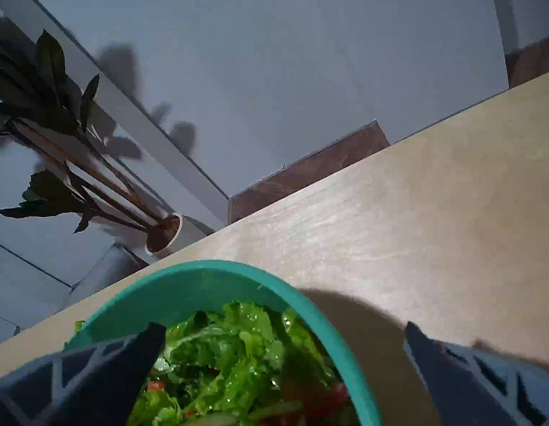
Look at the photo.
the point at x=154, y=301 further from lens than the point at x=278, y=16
no
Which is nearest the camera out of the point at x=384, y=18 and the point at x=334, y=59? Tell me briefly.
The point at x=384, y=18, I think.
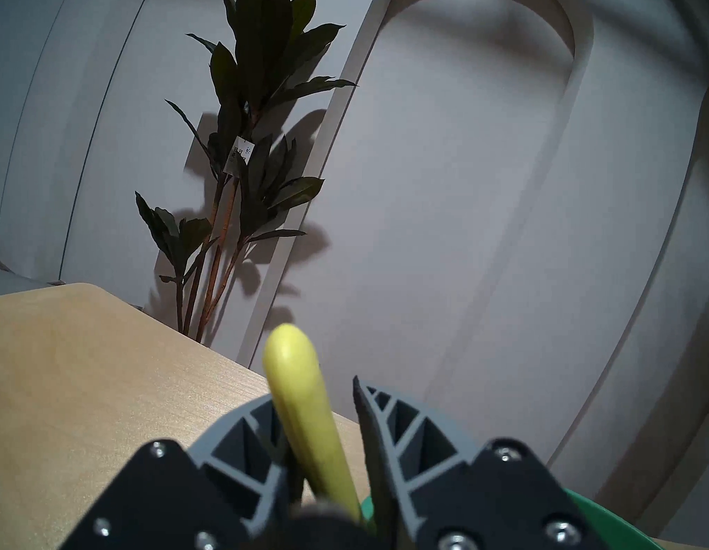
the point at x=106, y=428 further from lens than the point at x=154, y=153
no
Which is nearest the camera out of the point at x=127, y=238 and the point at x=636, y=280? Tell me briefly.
The point at x=636, y=280, I think.
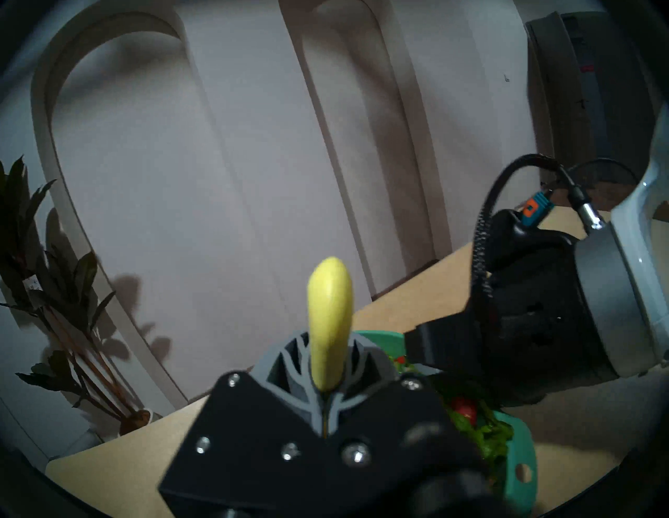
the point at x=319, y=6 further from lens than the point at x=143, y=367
yes
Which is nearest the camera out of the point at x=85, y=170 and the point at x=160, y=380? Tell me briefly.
The point at x=85, y=170, I think.
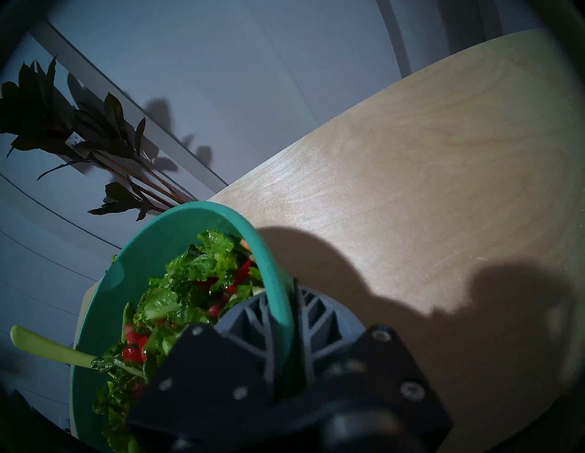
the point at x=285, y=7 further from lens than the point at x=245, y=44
no
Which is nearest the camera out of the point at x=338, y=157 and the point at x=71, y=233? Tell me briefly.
The point at x=338, y=157, I think.
